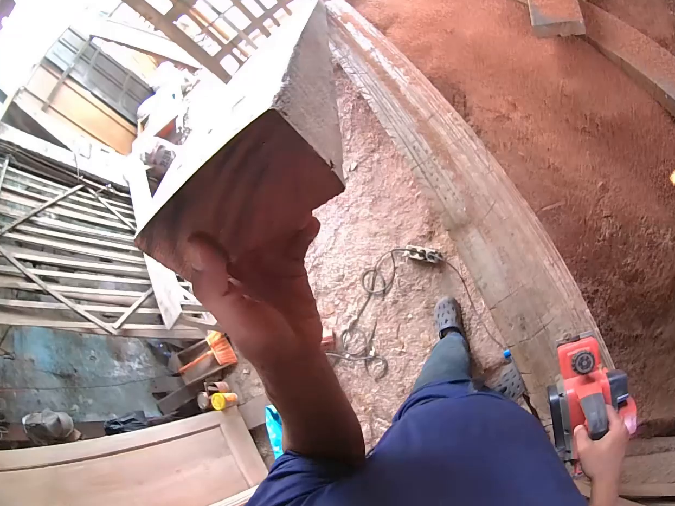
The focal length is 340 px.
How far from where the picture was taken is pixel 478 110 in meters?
0.834

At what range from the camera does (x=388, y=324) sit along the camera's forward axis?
1.560 m

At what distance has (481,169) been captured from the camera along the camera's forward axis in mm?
672

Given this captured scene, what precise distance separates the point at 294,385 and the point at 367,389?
1.430 metres

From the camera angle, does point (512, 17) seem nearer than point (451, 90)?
Yes

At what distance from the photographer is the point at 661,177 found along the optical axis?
47.4 centimetres

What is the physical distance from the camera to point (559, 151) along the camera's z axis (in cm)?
65.8

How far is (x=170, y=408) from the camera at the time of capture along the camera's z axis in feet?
5.661

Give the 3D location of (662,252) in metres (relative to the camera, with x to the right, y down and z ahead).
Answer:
(0.782, -0.012, 0.523)

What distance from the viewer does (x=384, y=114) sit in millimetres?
862

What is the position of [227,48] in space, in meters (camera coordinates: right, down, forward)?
(-0.846, -1.479, 2.010)

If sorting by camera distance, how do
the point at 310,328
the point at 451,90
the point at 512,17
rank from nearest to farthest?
1. the point at 310,328
2. the point at 512,17
3. the point at 451,90

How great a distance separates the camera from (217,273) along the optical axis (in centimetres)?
17.3

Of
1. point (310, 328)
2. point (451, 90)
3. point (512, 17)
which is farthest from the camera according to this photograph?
point (451, 90)

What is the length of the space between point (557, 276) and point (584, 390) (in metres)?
0.235

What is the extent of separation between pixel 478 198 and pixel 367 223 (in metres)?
1.042

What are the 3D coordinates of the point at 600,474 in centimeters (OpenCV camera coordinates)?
(35.2, 30.8, 27.4)

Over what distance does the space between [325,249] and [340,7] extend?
4.000 feet

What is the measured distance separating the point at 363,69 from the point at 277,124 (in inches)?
38.35

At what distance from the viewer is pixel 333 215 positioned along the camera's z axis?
181.2 cm

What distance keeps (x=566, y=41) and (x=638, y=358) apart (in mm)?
965
